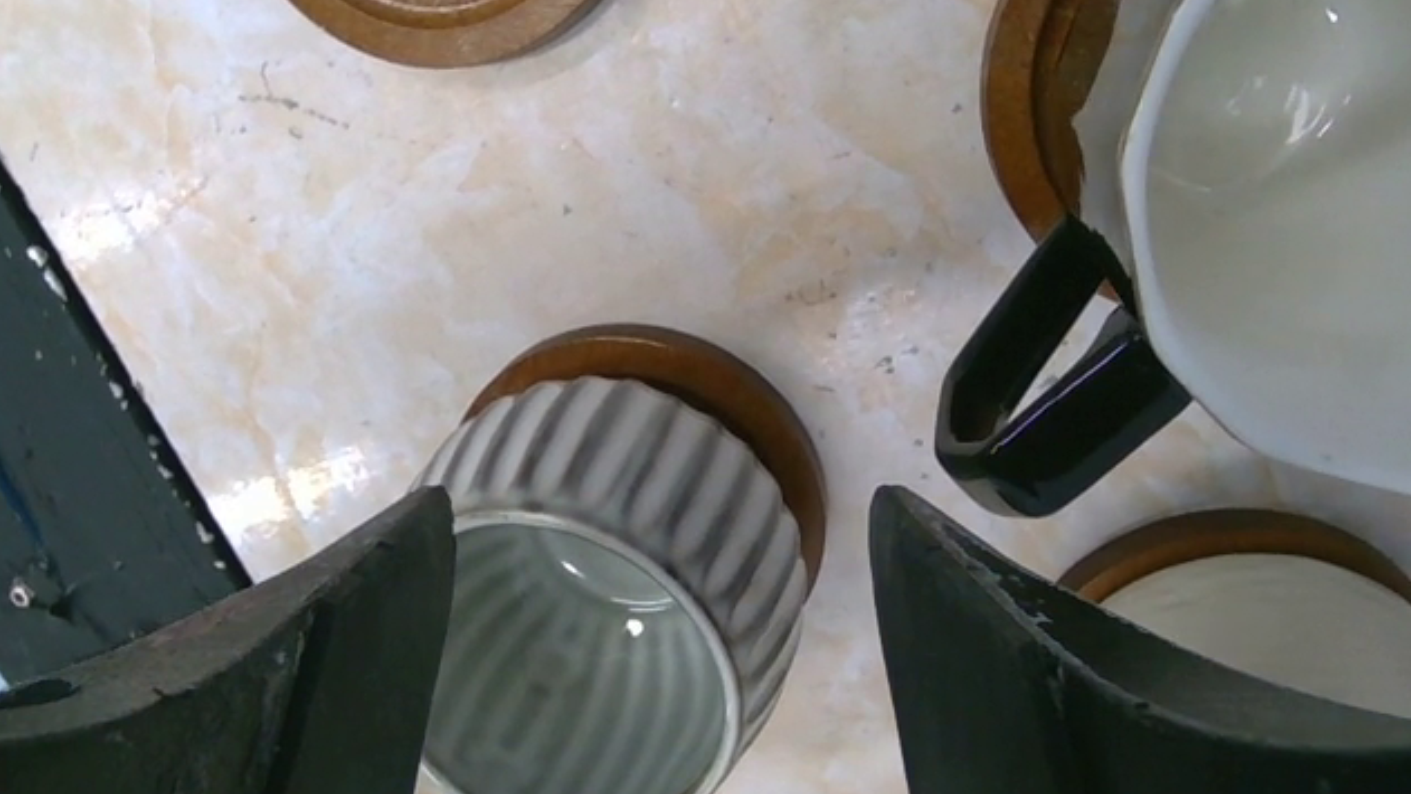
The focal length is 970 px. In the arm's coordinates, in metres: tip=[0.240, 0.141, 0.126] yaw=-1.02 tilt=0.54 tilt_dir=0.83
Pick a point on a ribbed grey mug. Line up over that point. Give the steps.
Ribbed grey mug: at (604, 461)
Spot straight below the gripper: (739, 304)
Error right in the image ~ -0.020 m
Error up in the image ~ -0.016 m
Image right, in the arm's axes = (cos(yaw), sin(yaw)) = (cos(-1.02), sin(-1.02)) = (0.523, -0.852)
Image up, in the arm's axes = (-sin(yaw), cos(yaw)) = (0.852, 0.523)
Move = error right * image right + error up * image up = -0.020 * (0.523, -0.852) + (-0.016) * (0.852, 0.523) = (-0.024, 0.009) m
New position = tip + move = (0.240, 0.141) + (-0.024, 0.009) = (0.216, 0.150) m
Length of the move = sqrt((-0.024)**2 + 0.009**2) = 0.026 m
Lined up to begin with (within 0.02 m)? 0.026 >= 0.02, so no
